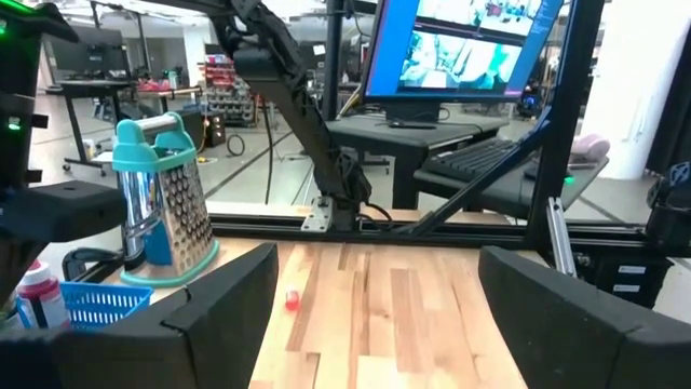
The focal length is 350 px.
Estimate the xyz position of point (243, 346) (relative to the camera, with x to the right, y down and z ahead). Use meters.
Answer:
(-0.024, 0.035, 0.081)

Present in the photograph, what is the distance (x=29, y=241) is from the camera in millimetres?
247

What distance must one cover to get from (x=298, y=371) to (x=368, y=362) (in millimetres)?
79

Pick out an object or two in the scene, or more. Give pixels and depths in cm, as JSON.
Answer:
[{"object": "keyboard", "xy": [481, 157], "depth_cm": 91.1}, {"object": "large monitor", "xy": [464, 49], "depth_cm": 96.5}]

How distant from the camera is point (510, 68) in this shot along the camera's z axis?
1113 mm

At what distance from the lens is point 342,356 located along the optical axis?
40.4 cm

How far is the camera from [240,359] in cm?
8.0

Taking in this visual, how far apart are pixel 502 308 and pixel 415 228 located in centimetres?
56.9

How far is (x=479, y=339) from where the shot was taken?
17.00 inches

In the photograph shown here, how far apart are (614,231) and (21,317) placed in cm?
93.7

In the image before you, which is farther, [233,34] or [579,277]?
[579,277]

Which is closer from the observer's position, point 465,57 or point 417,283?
point 417,283

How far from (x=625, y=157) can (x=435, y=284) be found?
4.197m

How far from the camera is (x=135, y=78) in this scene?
143.93 inches

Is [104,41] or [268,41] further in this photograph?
[104,41]

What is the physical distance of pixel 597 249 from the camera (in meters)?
0.637

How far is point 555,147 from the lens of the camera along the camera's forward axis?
0.577 meters

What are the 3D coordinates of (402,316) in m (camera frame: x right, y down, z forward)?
(0.072, 0.160, 0.471)
